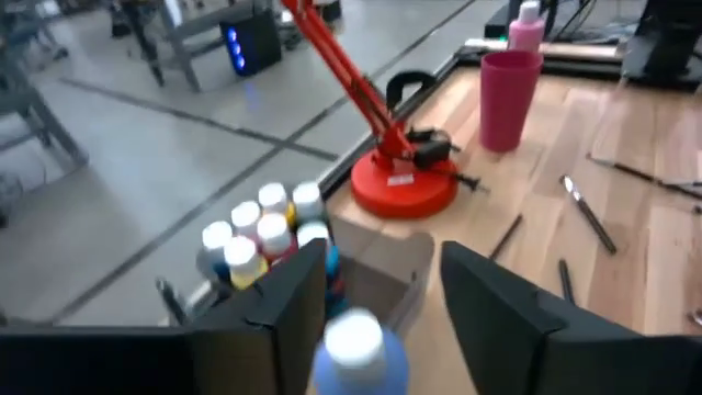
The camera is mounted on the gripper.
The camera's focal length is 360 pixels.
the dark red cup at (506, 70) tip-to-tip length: 13.9 centimeters
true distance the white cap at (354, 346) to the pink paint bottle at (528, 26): 58.0 centimeters
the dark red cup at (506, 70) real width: 6.5 centimeters
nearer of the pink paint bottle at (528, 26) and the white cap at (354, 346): The white cap
